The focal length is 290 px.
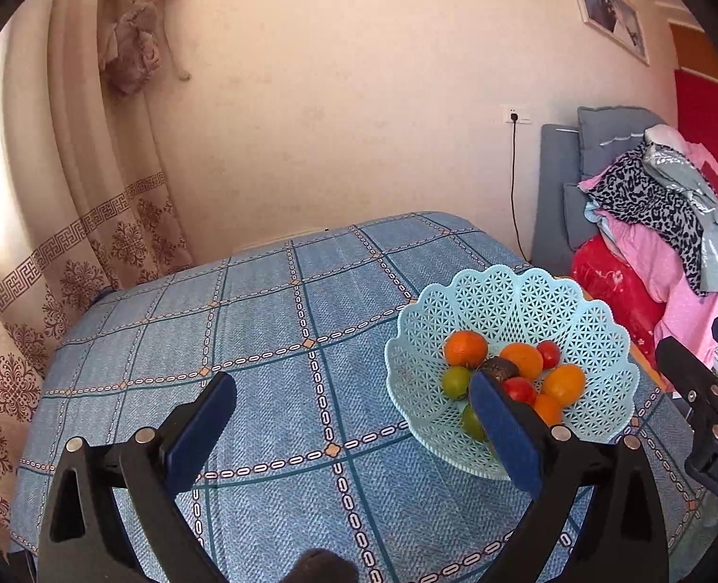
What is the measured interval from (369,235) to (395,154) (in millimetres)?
728

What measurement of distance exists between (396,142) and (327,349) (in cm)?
99.4

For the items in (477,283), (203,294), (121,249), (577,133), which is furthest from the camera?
(577,133)

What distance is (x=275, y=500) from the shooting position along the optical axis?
17.5 centimetres

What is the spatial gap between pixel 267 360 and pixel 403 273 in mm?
204

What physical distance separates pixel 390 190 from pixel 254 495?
44.92 inches

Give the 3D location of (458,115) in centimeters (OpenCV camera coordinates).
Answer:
(42.3, -73.7, 101.2)

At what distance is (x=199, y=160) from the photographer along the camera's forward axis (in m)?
0.90

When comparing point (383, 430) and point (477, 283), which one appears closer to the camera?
point (383, 430)

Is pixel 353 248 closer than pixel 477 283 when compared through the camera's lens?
No

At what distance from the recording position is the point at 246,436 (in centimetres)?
22.4

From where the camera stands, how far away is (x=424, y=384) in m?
0.23

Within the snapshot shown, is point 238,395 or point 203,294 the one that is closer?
point 238,395

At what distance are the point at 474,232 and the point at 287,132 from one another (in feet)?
2.66

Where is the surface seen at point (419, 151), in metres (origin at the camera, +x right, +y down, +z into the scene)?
(0.247, -0.568, 1.072)

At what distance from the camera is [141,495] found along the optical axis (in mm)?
39

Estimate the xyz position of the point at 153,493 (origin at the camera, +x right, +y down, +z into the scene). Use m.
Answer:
(-0.046, 0.046, 0.041)

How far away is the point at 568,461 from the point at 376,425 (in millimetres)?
191

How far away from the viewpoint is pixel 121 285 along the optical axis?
1.954ft

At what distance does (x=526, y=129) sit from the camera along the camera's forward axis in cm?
108.2

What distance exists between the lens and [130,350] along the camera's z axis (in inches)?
12.28

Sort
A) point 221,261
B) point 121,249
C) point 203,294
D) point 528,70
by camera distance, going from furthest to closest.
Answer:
point 528,70 > point 121,249 > point 221,261 > point 203,294

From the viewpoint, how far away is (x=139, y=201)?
0.81m
